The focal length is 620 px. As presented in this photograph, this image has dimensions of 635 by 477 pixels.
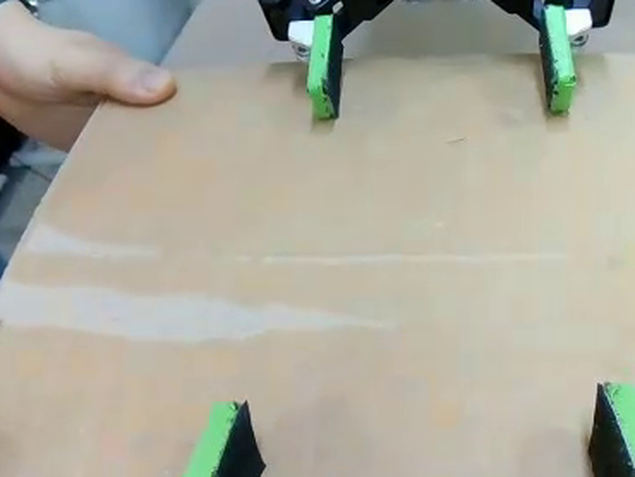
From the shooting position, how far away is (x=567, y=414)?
0.141 metres

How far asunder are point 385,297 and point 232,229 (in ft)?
0.200

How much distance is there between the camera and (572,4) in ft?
0.721

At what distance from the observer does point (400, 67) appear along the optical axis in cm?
26.3

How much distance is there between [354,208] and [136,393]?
93 millimetres

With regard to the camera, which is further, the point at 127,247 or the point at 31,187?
the point at 31,187

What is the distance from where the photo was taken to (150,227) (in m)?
0.219

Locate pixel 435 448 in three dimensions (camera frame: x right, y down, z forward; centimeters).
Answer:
(2.9, 5.3, 14.7)

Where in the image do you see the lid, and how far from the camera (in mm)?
(409, 266), 190 mm

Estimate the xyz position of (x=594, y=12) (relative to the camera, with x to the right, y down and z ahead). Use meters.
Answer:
(0.111, -0.092, 0.224)

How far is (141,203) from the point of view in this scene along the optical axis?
229 millimetres

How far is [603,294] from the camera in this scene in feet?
0.559

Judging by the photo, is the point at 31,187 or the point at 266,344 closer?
the point at 266,344

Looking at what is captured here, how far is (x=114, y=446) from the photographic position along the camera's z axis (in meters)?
0.159

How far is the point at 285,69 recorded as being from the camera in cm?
27.4

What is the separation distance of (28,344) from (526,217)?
17.0cm

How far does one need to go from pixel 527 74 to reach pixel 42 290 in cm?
21.0

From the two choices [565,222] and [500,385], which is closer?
[500,385]
